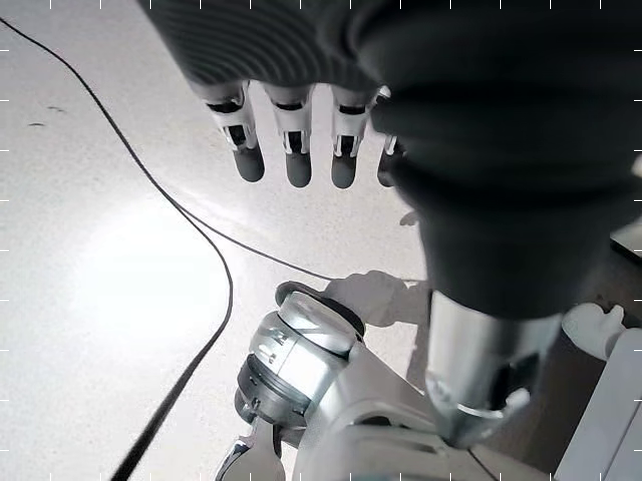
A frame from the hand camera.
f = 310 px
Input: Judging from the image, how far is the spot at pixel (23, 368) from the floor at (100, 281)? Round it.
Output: ~9 inches.
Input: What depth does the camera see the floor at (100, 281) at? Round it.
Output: ~25 inches.
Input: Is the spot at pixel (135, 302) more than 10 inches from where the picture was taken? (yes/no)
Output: Yes.
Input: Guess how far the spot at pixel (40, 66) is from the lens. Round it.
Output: ~26 inches.
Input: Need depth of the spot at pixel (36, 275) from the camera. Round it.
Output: ~25 inches.
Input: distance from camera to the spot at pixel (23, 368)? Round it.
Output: ~25 inches.
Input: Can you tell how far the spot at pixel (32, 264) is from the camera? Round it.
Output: ~25 inches.
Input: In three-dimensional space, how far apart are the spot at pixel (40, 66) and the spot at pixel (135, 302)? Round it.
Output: ~22 inches.
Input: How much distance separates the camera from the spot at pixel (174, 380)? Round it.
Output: ~25 inches.
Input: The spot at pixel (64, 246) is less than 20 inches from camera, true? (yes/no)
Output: No.
